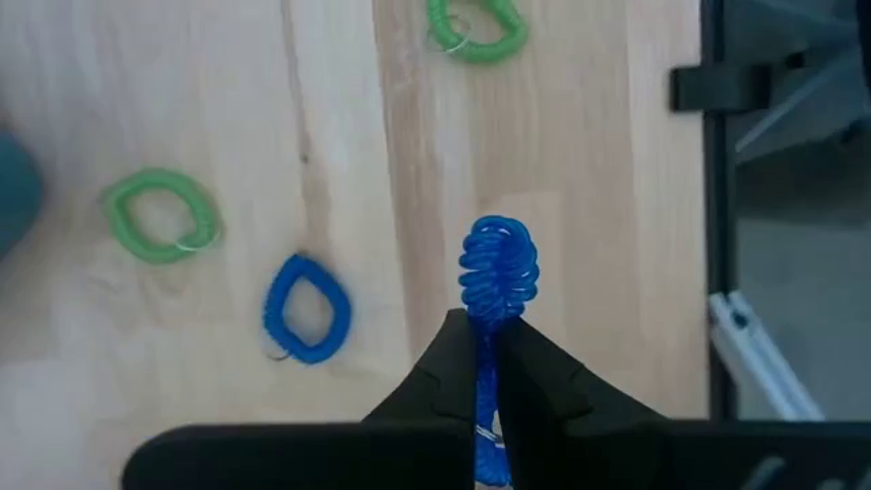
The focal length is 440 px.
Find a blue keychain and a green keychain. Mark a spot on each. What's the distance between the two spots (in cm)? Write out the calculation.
Blue keychain: at (301, 267), depth: about 23.8 cm
Green keychain: at (153, 178), depth: about 22.9 cm
Offset in the image plane: about 8.9 cm
Depth offset = 23.8 - 22.9 = 0.9 cm
Straight-line distance = sqrt(offset in the image plane^2 + depth offset^2) = sqrt(8.9^2 + 0.9^2) = 8.9 cm
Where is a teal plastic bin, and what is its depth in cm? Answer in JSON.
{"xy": [19, 177], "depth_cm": 21.0}
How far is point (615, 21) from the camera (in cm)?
24.6
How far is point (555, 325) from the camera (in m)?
0.264
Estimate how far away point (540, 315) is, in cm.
26.2
